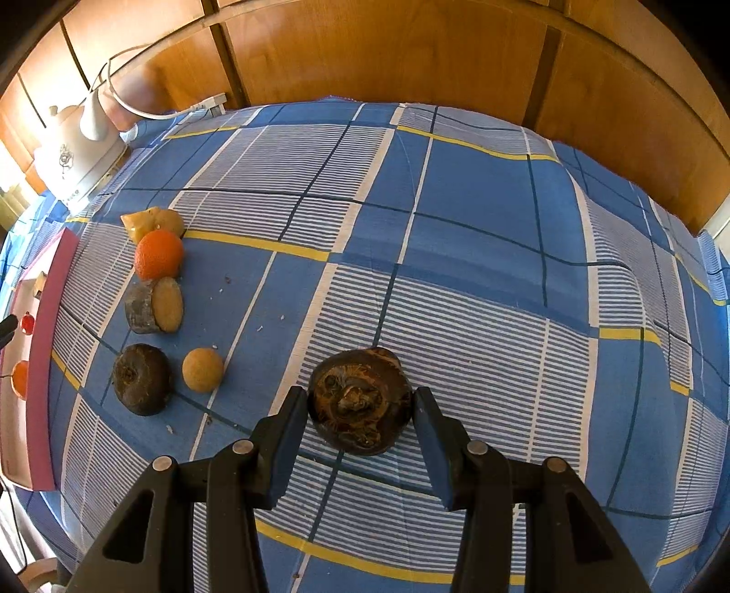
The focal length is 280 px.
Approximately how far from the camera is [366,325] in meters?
0.146

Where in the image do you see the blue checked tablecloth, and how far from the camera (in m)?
(456, 228), 0.167 m

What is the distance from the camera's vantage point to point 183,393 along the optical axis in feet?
0.449

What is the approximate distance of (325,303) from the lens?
15.3cm

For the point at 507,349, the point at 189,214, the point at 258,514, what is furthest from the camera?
the point at 189,214

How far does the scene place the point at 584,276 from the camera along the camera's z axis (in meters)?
0.143

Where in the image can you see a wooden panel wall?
[410,49]

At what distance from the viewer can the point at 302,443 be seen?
12.4 centimetres

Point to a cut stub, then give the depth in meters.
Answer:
(154, 305), 0.129 meters

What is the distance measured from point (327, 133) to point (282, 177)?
6.9cm

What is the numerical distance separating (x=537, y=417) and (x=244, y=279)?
18.8cm

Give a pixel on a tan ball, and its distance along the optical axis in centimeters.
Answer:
[202,370], 12.5 centimeters

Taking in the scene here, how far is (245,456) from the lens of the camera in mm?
70

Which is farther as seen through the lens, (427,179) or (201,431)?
(427,179)

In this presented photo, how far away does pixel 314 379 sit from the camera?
0.397 ft

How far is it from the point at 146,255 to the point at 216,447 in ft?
0.422

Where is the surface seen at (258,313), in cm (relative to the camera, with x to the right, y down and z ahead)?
(-5.8, -0.3, 15.4)

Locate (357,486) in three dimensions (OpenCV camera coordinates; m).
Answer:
(-0.001, 0.079, 0.114)

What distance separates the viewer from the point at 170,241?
0.151 metres

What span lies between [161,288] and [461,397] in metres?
0.178

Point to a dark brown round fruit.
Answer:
(359, 406)

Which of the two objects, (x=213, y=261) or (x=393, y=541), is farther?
(x=213, y=261)
